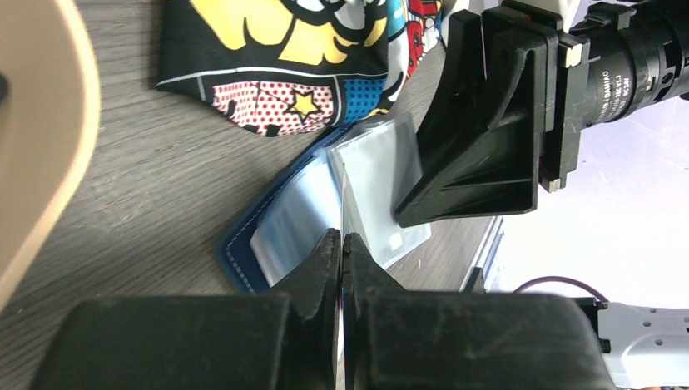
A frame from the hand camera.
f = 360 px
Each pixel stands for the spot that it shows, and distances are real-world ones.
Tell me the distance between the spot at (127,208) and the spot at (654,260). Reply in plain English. In the real scene, the spot at (127,208) and the spot at (654,260) are separated by 29 inches, point to point.
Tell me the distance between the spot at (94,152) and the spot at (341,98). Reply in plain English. In the real scene, the spot at (94,152) and the spot at (341,98) are separated by 4 inches, point to point.
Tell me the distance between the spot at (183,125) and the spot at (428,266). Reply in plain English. In the real scene, the spot at (183,125) and the spot at (428,266) are separated by 11 inches, point to point.
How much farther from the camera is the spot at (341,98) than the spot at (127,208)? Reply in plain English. Depth-wise, the spot at (341,98) exceeds the spot at (127,208) by 2 inches.
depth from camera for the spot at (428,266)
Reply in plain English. The distance from the camera to the spot at (428,266) is 14 inches.
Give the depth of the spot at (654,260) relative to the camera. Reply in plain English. From the lens, the spot at (654,260) is about 23 inches away.
